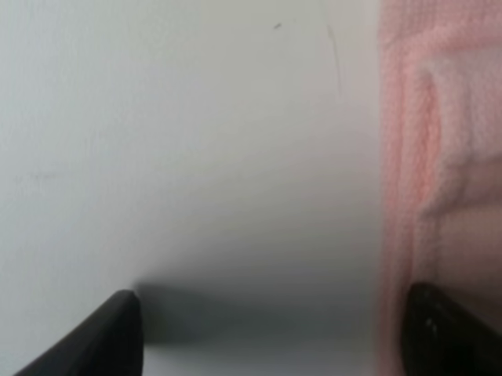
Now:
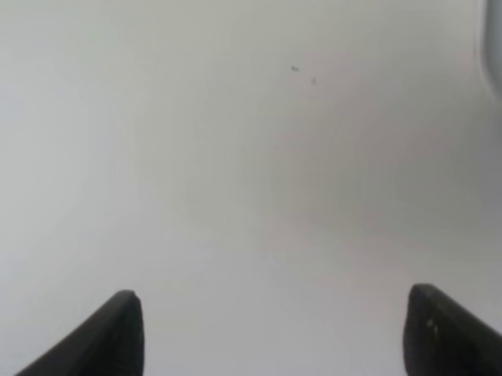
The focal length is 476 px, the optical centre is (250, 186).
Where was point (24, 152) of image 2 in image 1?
out of view
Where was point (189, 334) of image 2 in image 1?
[183, 209]
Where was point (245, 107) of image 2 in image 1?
out of view
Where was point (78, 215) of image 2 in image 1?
out of view
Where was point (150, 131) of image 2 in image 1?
out of view
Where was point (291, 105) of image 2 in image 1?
out of view
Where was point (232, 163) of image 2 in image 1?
out of view
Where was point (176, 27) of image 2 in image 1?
out of view
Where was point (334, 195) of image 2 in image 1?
out of view
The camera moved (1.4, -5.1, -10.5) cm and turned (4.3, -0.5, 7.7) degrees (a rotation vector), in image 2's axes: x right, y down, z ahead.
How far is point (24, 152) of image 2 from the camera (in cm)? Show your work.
Same point in image 1: out of view, so can't triangulate
Depth ≈ 18.9 cm
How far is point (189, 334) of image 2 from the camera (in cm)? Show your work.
Same point in image 1: (183, 209)
Lens distortion: small
Without the rotation = (183, 209) rotated by (-4.3, 0.5, -7.7) degrees = (193, 253)
Disparity in y = 253 - 334 = -81 px
Pixels from centre = 253 - 186 = 67 px
Depth = (focal length * move down - pixels from centre * move ahead) / disparity = (476 * (-5.1) - 67 * (-10.5)) / (-81) = (-2427.6 - (-703.5)) / (-81) = -1724.1 / (-81) = 21.3 cm
